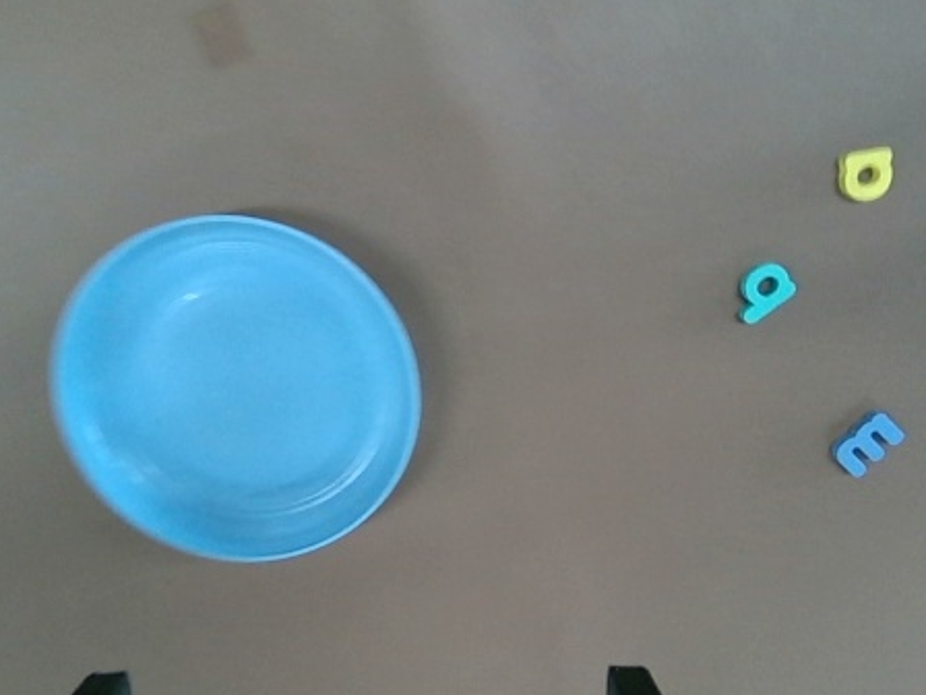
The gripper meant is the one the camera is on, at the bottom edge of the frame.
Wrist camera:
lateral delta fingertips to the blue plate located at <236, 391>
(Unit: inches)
About 3.8 in left.
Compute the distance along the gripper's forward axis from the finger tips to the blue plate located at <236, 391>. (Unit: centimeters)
29.3 cm in the pointing direction.
